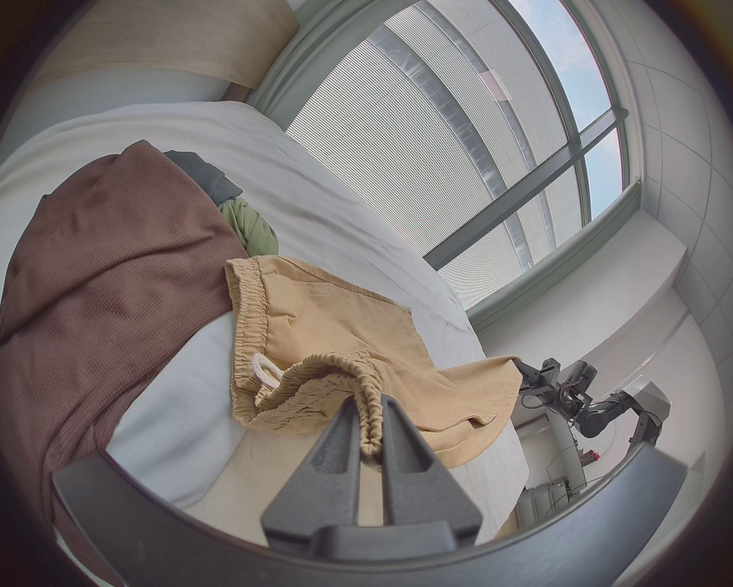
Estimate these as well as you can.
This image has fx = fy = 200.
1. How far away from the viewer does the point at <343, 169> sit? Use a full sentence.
In camera coordinates, the point at <343, 169> has a depth of 102.8 cm.
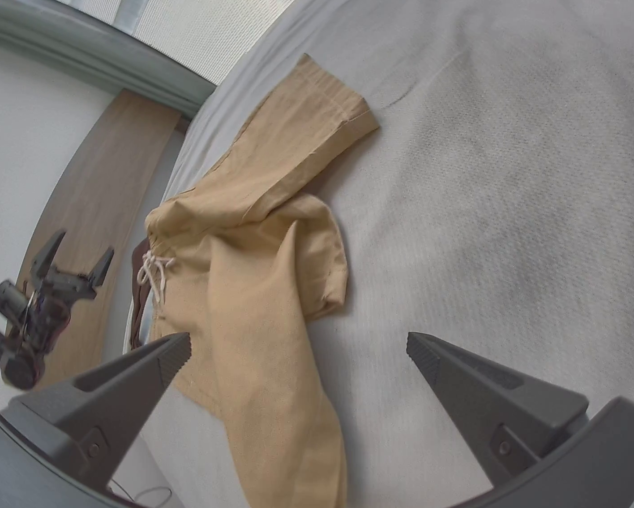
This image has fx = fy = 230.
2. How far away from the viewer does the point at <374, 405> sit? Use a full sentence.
In camera coordinates, the point at <374, 405> has a depth of 11.4 cm.
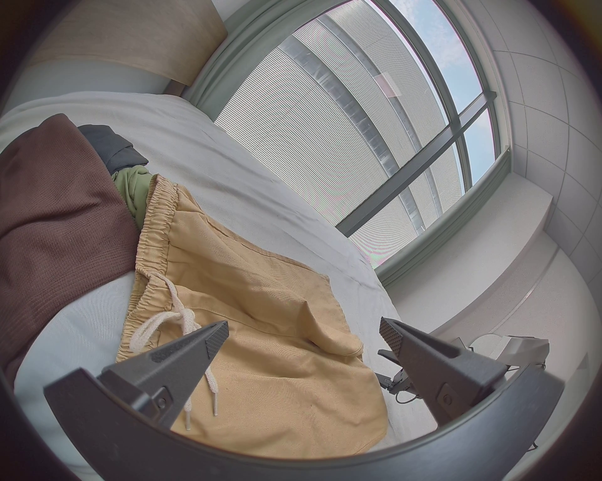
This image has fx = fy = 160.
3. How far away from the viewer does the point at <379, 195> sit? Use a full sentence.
In camera coordinates, the point at <379, 195> has a depth of 132.1 cm.
